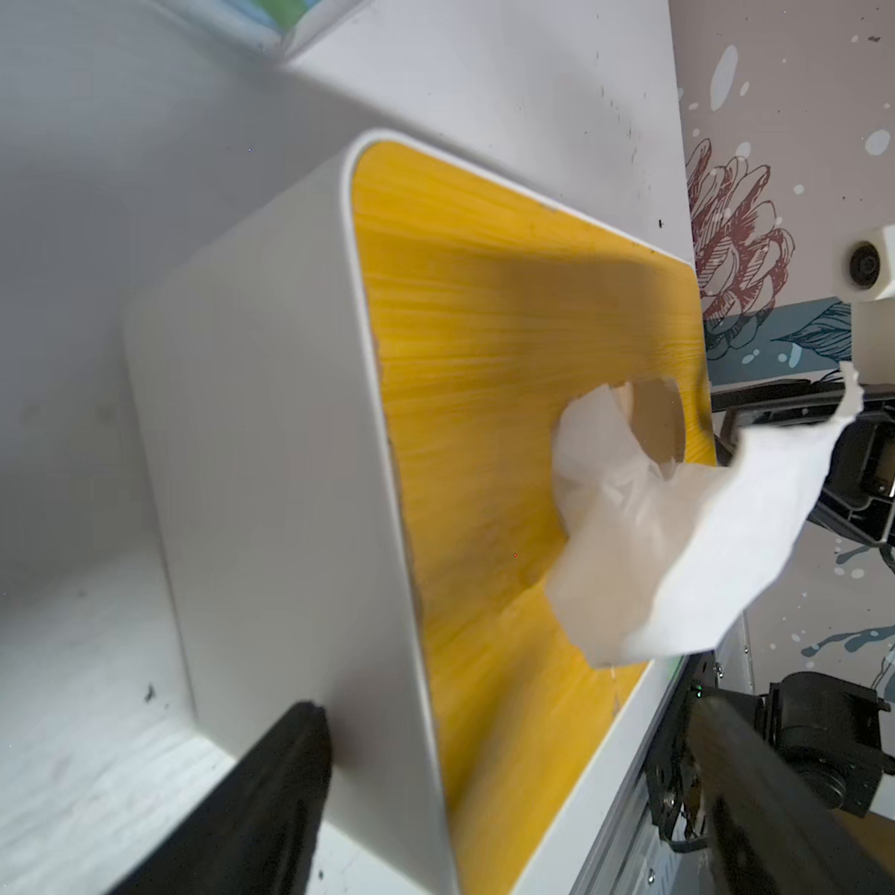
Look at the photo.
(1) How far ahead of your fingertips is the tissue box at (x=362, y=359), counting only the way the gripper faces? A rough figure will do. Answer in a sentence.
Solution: The forward distance from the fingertips along the tool axis to the tissue box at (x=362, y=359) is 1 centimetre.
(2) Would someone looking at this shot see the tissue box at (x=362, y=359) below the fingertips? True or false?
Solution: False.
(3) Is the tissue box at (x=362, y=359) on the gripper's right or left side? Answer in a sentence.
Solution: The lateral correction needed for the tissue box at (x=362, y=359) is to the left.
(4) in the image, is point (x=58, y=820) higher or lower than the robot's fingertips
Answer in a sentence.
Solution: In the image, point (x=58, y=820) appears lower than the robot's fingertips.
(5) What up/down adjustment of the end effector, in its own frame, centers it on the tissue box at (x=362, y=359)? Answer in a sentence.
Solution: In the end effector's frame, the vertical correction needed to align with the tissue box at (x=362, y=359) is 0.064 m up.
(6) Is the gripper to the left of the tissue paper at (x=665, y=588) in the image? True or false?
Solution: True
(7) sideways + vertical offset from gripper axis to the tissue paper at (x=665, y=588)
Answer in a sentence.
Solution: To center the tissue paper at (x=665, y=588) on the tool axis, the gripper moves 0.027 m to the right and 0.023 m up.
